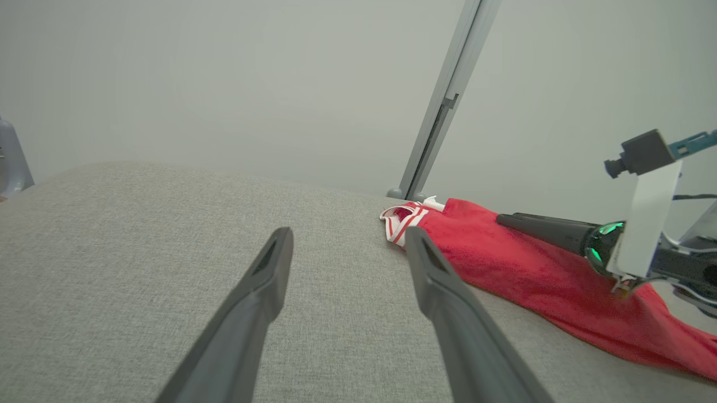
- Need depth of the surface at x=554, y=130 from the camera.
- Roughly 728 millimeters
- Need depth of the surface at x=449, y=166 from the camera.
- Roughly 765 millimeters
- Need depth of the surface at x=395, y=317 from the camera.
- Roughly 218 millimeters
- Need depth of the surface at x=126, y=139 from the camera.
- Roughly 648 millimeters
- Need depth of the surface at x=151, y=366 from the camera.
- Roughly 152 millimeters
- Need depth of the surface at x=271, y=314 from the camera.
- Roughly 77 millimeters
